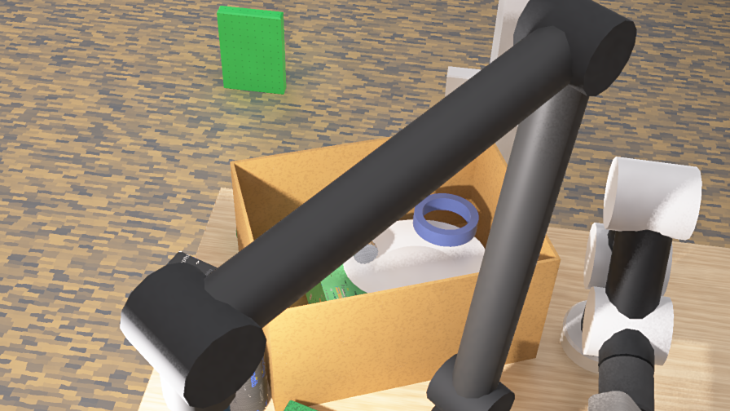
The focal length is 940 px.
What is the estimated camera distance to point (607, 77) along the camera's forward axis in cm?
90.4

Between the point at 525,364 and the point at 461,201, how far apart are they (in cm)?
27.2

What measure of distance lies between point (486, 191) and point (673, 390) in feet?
1.343

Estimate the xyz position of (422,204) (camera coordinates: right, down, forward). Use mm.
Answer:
(90, -2, 1480)

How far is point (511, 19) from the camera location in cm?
222.4

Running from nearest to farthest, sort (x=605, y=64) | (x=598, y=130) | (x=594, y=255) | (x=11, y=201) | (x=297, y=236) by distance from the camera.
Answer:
(x=297, y=236) < (x=605, y=64) < (x=594, y=255) < (x=11, y=201) < (x=598, y=130)

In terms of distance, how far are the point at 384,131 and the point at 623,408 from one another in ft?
5.865

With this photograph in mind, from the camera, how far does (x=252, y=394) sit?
1.292m

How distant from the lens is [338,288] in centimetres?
140.4

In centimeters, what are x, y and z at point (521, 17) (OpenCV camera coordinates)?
(14.9, -17.9, 89.9)

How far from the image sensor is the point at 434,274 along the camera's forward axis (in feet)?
4.654

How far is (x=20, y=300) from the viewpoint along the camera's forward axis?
2.327m

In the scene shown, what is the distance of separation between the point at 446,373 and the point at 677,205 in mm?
361

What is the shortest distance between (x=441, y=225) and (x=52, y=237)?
1365mm

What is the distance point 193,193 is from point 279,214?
3.866 ft

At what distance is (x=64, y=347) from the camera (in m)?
2.228

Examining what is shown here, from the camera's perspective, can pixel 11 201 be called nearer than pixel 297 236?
No

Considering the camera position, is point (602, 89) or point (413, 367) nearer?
point (602, 89)

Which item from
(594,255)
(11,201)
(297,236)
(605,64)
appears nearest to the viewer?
(297,236)

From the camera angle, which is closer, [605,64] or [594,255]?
[605,64]

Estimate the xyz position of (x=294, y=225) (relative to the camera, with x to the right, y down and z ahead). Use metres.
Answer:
(-0.057, 0.016, 0.765)

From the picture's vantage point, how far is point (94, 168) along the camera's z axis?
2681 mm

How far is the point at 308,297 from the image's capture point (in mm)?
1466
